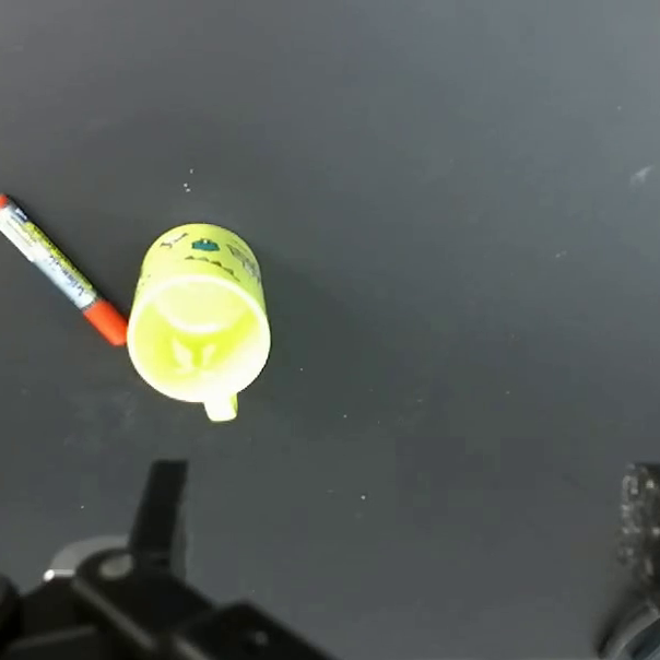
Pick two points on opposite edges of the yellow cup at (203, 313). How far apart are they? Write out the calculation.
True span ~ 11.9 cm
Edge pixels: (182, 400), (225, 229)
Apparent span = sqrt((225 - 182)**2 + (400 - 229)**2) = 176 px
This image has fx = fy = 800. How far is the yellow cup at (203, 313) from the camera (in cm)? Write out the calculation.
Depth = focal length * true span / apparent span = 800 * 11.9 / 176 = 54.1 cm
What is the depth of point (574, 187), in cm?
54.7
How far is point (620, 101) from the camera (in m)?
0.52
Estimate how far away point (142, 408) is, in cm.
62.4
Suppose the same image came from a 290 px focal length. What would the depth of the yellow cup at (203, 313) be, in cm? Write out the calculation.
Depth = focal length * true span / apparent span = 290 * 11.9 / 176 = 19.6 cm
